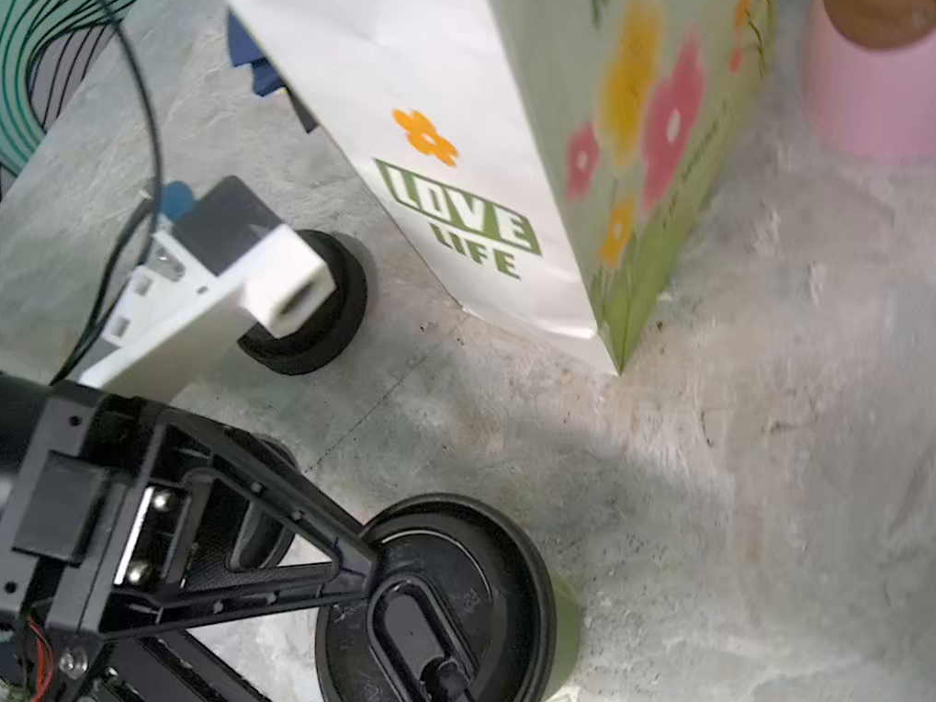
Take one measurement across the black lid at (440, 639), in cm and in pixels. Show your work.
Real span ~ 6.6 cm
Endpoints: (367, 600), (541, 695)
Span in pixels = sqrt((541 - 367)**2 + (695 - 600)**2) = 198 px
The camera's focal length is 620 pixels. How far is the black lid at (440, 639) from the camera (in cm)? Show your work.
Distance from the camera = focal length * real span / span in pixels = 620 * 6.6 / 198 = 20.7 cm
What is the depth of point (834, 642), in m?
0.279
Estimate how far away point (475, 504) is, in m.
0.224
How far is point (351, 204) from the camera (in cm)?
43.0
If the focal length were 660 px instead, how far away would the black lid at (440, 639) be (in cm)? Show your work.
Distance from the camera = focal length * real span / span in pixels = 660 * 6.6 / 198 = 22.0 cm
